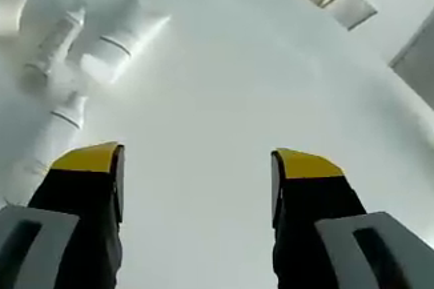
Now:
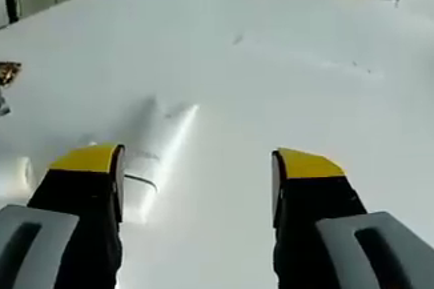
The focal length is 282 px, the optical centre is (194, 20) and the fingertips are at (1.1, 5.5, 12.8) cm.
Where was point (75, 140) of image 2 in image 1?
[63, 5]
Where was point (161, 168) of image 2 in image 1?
[136, 46]
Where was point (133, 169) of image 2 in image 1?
[116, 36]
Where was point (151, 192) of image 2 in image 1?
[126, 58]
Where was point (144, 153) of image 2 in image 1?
[125, 29]
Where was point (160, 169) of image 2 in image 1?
[136, 45]
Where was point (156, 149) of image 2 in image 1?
[134, 29]
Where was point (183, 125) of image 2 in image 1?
[156, 26]
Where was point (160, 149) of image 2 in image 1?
[137, 31]
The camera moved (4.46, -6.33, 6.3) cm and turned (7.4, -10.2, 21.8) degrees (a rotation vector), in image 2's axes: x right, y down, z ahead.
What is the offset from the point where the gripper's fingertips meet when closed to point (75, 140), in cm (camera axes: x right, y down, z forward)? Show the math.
Same point in image 1: (63, 5)
Lens distortion: too large to triangulate
Depth ≈ 28.4 cm
Right of the camera ≈ -13.8 cm
Down from the camera ≈ 13.9 cm
From the fingertips = (right, down, depth) − fingertips = (-13.8, 13.9, 28.4) − (1.1, 5.5, 12.8) = (-14.9, 8.4, 15.6) cm
Between the fingers? no
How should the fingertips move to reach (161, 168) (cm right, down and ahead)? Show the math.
Same point in image 1: (136, 46)
Lens distortion: too large to triangulate
Depth ≈ 24.0 cm
Right of the camera ≈ -3.1 cm
Down from the camera ≈ 14.0 cm
From the fingertips = (right, down, depth) − fingertips = (-3.1, 14.0, 24.0) − (1.1, 5.5, 12.8) = (-4.2, 8.5, 11.2) cm
Between the fingers? no
